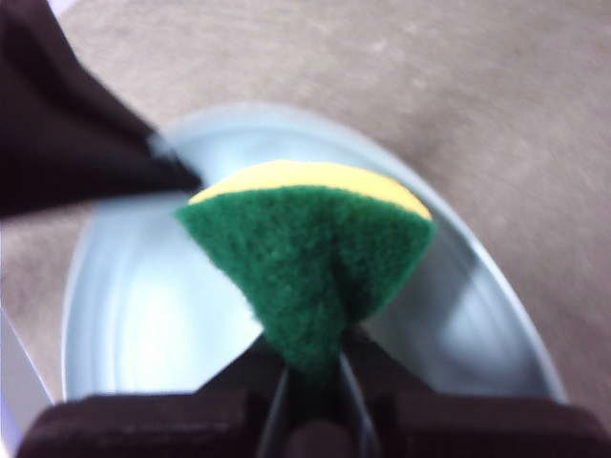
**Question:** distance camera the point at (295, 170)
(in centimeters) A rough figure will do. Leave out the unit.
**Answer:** 11

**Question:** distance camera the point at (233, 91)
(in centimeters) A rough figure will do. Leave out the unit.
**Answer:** 46

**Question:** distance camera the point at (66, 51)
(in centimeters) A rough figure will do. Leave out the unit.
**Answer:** 16

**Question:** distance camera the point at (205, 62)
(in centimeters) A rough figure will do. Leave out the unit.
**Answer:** 50

